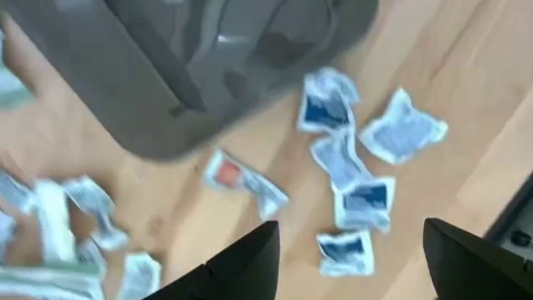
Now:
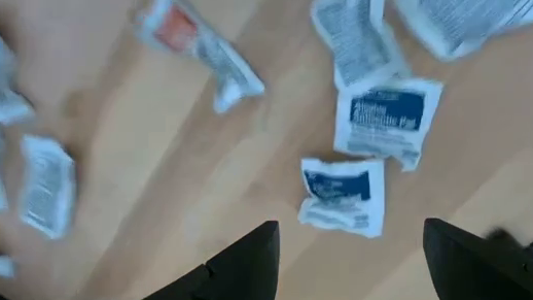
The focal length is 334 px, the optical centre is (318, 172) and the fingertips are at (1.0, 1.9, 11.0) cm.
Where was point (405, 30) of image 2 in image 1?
[369, 154]
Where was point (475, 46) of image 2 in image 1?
[411, 156]
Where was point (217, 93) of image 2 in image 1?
[258, 206]
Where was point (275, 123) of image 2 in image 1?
[296, 217]
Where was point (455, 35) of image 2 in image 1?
[397, 152]
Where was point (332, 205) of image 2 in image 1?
[341, 260]
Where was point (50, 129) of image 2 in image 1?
[140, 245]
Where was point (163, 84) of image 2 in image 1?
[220, 205]
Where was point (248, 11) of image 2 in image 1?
[271, 155]
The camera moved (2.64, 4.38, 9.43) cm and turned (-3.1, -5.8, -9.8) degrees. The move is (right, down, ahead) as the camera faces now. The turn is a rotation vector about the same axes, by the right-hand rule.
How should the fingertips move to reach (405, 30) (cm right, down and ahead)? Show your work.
Match in image 1: (369, 154)
Lens distortion: small
Without the rotation = (369, 154) rotated by (3.1, 5.8, 9.8) degrees = (408, 147)
Disparity in y = 147 − 30 = 117 px
Pixels from centre = 147 − 172 = -25 px
Depth = (focal length × move down − pixels from centre × move ahead) ÷ disparity = (334 × 4.38 − (-25) × 9.43) ÷ 117 = (1462.92 − (-235.75)) ÷ 117 = 1698.67 ÷ 117 = 14.5 cm
Right of the camera = (x − centre x) × depth ÷ focal length = (405 − 318) × 14.5 ÷ 334 = 3.8 cm
Down from the camera = (y − centre y) × depth ÷ focal length = (30 − 172) × 14.5 ÷ 334 = -6.2 cm
Offset = (right, down, depth) − fingertips = (3.8, -6.2, 14.5) − (1.0, 1.9, 11.0) = (2.8, -8.1, 3.5) cm
Is that point where the fingertips would close? no
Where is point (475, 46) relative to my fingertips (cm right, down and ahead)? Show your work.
Match in image 1: (411, 156)
Lens distortion: small
Without the rotation = (411, 156) rotated by (3.1, 5.8, 9.8) degrees = (452, 157)
Disparity in y = 157 − 46 = 111 px
Pixels from centre = 157 − 172 = -15 px
Depth = (focal length × move down − pixels from centre × move ahead) ÷ disparity = (334 × 4.38 − (-15) × 9.43) ÷ 111 = (1462.92 − (-141.45)) ÷ 111 = 1604.37 ÷ 111 = 14.5 cm
Right of the camera = (x − centre x) × depth ÷ focal length = (475 − 318) × 14.5 ÷ 334 = 6.8 cm
Down from the camera = (y − centre y) × depth ÷ focal length = (46 − 172) × 14.5 ÷ 334 = -5.5 cm
Offset = (right, down, depth) − fingertips = (6.8, -5.5, 14.5) − (1.0, 1.9, 11.0) = (5.8, -7.4, 3.5) cm
Is that point where the fingertips would close? no
